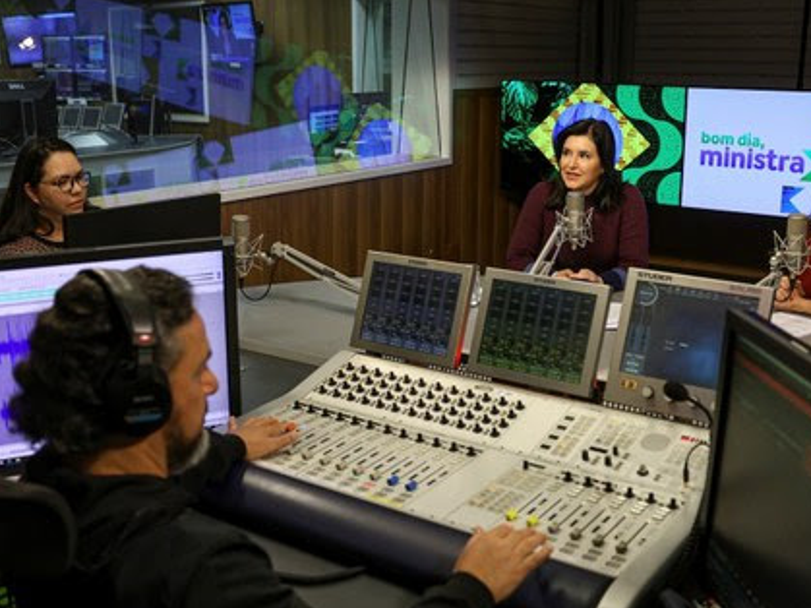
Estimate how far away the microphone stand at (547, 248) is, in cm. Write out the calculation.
Edge pixels: (566, 218), (530, 275)
Real size parallel to the image plane ≈ 17.8 cm
Size in the image = √((566 − 530)² + (275 − 218)²) = 67 px
Focal length ≈ 1000 px
Distance from the camera = focal length × real size / size in the image = 1000 × 17.8 / 67 = 265.7 cm
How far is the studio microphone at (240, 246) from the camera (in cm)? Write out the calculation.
Edge pixels: (239, 214), (244, 279)
Real size parallel to the image plane ≈ 19.2 cm
Size in the image = √((244 − 239)² + (279 − 214)²) = 65 px
Distance from the camera = focal length × real size / size in the image = 1000 × 19.2 / 65 = 295.4 cm
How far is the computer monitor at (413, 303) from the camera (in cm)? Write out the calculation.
Edge pixels: (357, 298), (467, 319)
Real size parallel to the image plane ≈ 24.1 cm
Size in the image = √((467 − 357)² + (319 − 298)²) = 112 px
Distance from the camera = focal length × real size / size in the image = 1000 × 24.1 / 112 = 215.2 cm
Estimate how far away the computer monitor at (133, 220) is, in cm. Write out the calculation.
Edge pixels: (64, 232), (222, 213)
Real size parallel to the image plane ≈ 37.4 cm
Size in the image = √((222 − 64)² + (232 − 213)²) = 159 px
Distance from the camera = focal length × real size / size in the image = 1000 × 37.4 / 159 = 235.2 cm
